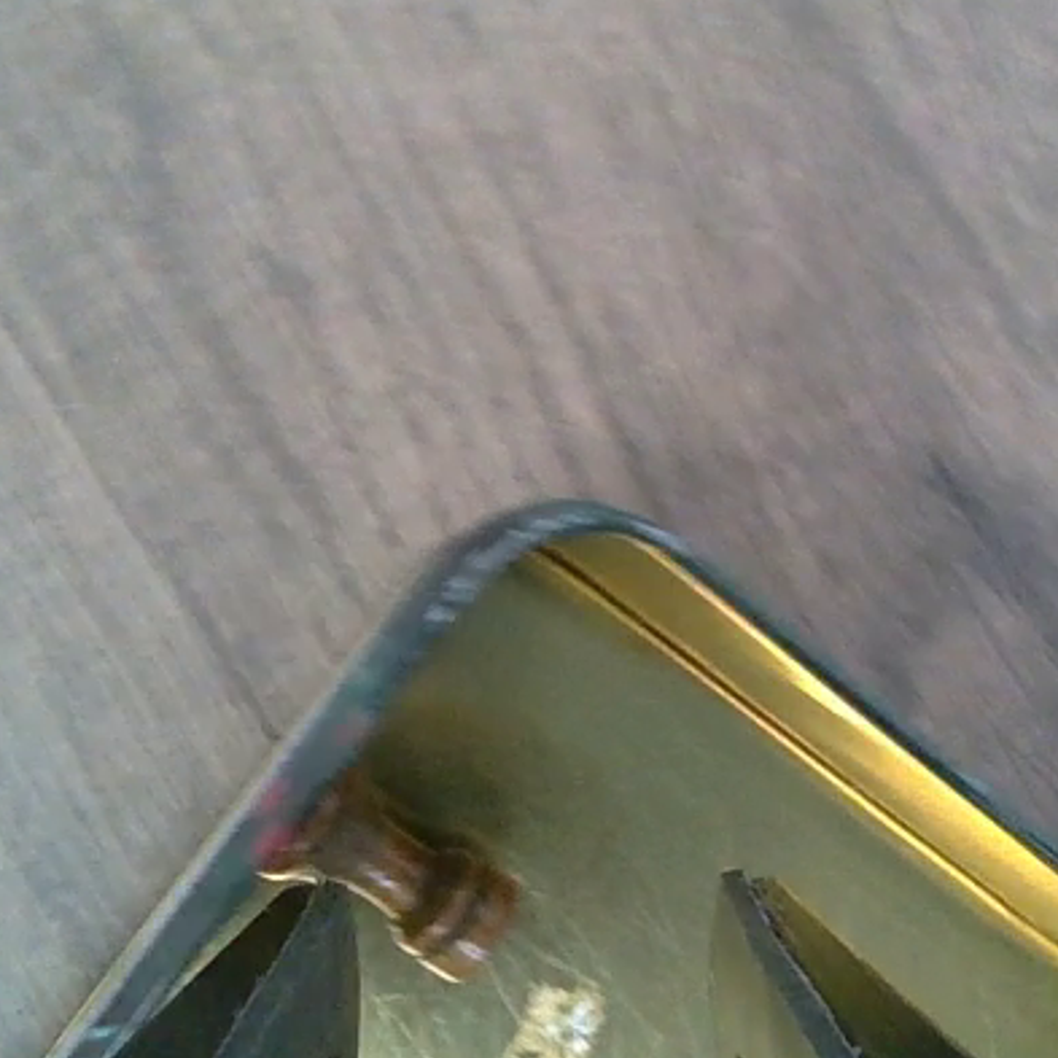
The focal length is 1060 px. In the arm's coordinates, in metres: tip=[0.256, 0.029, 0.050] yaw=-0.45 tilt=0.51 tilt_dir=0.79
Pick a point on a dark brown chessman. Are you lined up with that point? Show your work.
Dark brown chessman: at (445, 900)
Where the gripper would land: (478, 845)
Error right in the picture ≈ -0.005 m
Error up in the picture ≈ -0.006 m
Picture right, in the arm's axes = (cos(yaw), sin(yaw)) = (cos(-0.45), sin(-0.45)) = (0.900, -0.435)
Picture up, in the arm's axes = (-sin(yaw), cos(yaw)) = (0.435, 0.900)
Move = error right × picture right + error up × picture up = -0.005 × (0.900, -0.435) + (-0.006) × (0.435, 0.900) = (-0.007, -0.003) m
Goal = tip + move = (0.256, 0.029) + (-0.007, -0.003) = (0.249, 0.026) m
Distance to move = √((-0.007)² + (-0.003)²) = 0.008 m
Lined up (within 0.02 m)? 0.008 < 0.02, so yes
